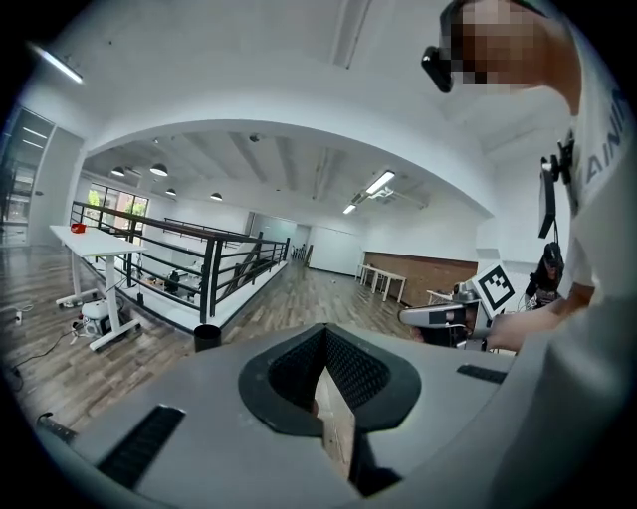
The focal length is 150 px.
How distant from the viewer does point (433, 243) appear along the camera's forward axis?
3.087 m

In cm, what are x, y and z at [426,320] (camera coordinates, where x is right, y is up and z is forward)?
(15.5, -10.1, 18.6)

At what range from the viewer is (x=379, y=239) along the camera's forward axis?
5.540m

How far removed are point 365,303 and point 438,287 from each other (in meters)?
1.688

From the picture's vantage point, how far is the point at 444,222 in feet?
9.285

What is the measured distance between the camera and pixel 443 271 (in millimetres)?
2704

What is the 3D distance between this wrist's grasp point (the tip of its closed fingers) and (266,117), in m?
1.709

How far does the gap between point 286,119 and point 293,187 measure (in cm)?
490.6

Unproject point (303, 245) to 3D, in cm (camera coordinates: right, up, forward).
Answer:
(-76.4, 32.9, 596.7)

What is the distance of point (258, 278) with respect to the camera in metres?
3.178

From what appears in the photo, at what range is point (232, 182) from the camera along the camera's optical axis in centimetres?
548.9

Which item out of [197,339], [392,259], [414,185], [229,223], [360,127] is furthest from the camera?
[229,223]

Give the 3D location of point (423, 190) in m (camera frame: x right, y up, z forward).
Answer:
(2.682, 1.670, 3.365)

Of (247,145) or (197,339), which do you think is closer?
(197,339)

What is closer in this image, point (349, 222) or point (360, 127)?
point (360, 127)

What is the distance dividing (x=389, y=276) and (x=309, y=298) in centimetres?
247.1

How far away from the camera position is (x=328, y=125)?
1.137 m

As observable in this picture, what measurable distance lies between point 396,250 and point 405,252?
460mm

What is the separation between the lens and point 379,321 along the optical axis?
2.476 m

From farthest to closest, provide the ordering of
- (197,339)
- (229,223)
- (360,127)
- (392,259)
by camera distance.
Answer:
(229,223)
(392,259)
(360,127)
(197,339)

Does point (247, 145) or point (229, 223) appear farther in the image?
point (229, 223)

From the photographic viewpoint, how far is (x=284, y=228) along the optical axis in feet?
19.454

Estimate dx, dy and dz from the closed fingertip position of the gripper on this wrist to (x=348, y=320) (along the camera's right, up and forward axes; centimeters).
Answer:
(42.9, -105.4, 220.6)

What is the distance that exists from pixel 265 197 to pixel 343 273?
4433 mm

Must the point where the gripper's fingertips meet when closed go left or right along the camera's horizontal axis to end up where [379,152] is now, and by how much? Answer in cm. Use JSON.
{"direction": "right", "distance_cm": 55.6}

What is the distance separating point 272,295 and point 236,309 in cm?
100.8

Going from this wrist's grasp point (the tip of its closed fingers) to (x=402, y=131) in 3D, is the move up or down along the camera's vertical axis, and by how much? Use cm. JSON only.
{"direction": "up", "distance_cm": 135.8}
